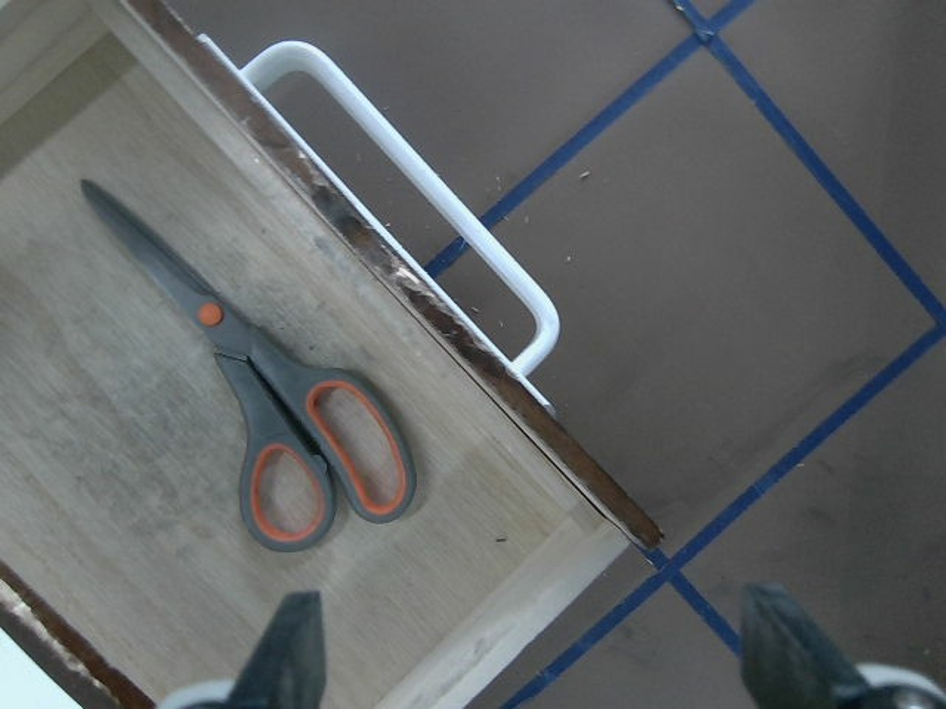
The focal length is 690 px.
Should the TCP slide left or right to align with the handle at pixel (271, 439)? left
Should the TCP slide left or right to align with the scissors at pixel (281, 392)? left
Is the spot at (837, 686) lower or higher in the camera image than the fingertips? lower
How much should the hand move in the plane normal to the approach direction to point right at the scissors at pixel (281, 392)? left by 98 millimeters; up by 28 millimeters
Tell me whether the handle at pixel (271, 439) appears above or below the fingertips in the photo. above
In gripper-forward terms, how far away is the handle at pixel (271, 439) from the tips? 138 millimeters
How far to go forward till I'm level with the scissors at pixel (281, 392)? 142 millimeters
